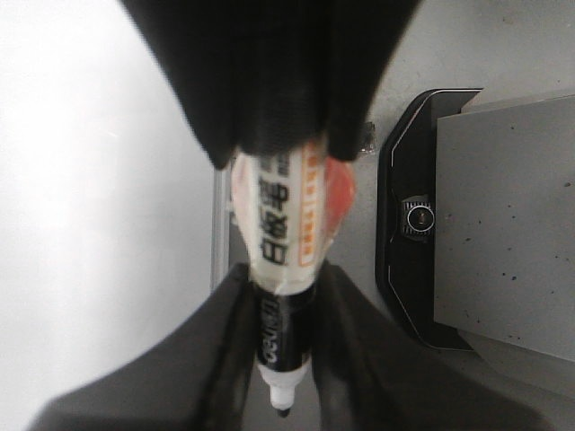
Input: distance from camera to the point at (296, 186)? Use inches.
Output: 3.6 inches.
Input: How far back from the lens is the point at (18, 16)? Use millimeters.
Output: About 253 millimeters.
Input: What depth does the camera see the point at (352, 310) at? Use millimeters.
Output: Looks like 94 millimeters.
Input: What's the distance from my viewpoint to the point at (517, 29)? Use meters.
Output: That's 1.017 meters.
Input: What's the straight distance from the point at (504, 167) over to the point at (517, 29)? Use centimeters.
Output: They're about 57.0 centimeters apart.
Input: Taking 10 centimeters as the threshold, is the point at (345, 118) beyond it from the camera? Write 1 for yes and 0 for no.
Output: 0
